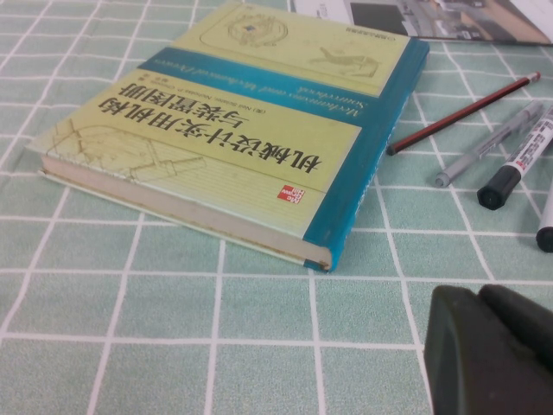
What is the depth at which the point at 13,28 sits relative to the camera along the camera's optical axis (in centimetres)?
49.3

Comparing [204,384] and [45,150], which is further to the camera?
[45,150]

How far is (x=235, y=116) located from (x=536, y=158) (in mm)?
195

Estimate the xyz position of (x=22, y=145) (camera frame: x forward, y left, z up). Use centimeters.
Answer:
(35.9, 17.3, 4.5)

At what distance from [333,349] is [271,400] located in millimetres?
37

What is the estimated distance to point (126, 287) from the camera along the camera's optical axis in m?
0.269

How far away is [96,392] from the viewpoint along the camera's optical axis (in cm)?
22.7

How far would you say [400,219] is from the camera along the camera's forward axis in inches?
12.10

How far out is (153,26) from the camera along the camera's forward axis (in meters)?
0.500

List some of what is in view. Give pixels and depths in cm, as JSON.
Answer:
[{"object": "yellow-and-teal book", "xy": [234, 129], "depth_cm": 33.6}]

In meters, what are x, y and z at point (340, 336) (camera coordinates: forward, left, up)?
(0.247, -0.029, -0.058)

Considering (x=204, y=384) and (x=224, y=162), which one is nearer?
(x=204, y=384)

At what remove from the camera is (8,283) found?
0.892 ft

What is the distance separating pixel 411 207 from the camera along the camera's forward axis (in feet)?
1.034

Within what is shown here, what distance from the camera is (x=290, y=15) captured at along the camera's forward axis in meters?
0.473

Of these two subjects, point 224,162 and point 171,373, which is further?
point 224,162

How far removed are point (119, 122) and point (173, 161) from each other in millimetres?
58

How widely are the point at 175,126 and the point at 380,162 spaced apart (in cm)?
13.4
